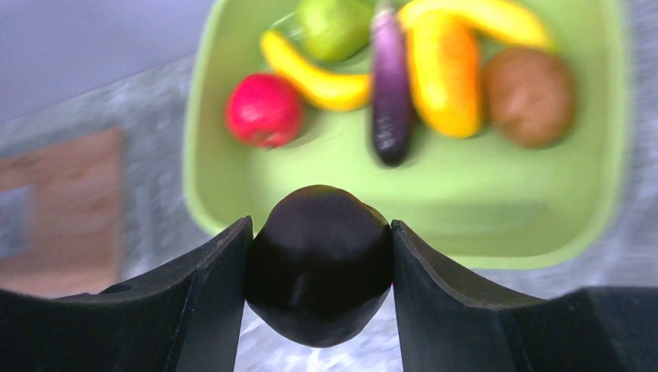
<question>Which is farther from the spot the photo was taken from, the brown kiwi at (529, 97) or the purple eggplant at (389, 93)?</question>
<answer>The purple eggplant</answer>
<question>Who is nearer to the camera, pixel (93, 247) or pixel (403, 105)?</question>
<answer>Pixel (403, 105)</answer>
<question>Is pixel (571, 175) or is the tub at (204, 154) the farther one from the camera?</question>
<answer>The tub at (204, 154)</answer>
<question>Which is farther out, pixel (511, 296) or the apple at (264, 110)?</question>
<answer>The apple at (264, 110)</answer>
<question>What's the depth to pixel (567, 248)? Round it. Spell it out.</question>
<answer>Twenty-two centimetres</answer>
